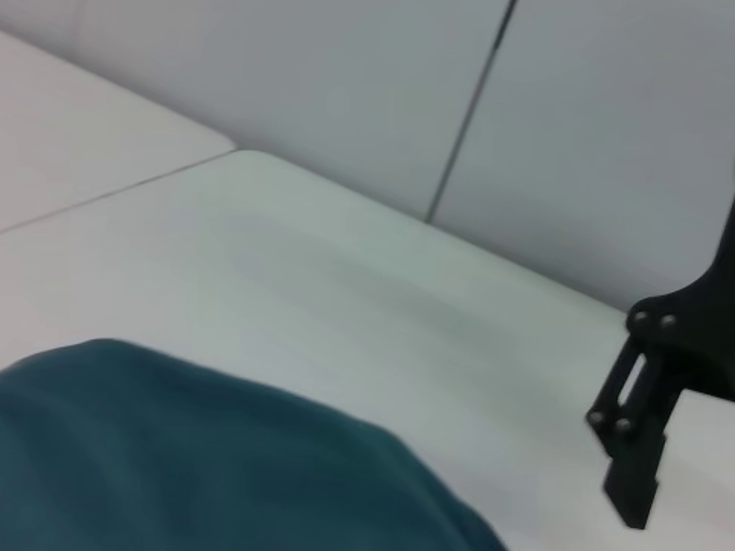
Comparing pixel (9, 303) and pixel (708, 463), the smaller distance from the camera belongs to pixel (9, 303).
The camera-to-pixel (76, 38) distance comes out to 88 cm.
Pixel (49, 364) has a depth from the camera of 37 cm.
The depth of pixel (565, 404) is 59 cm.
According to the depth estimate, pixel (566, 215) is 78 cm from the camera.
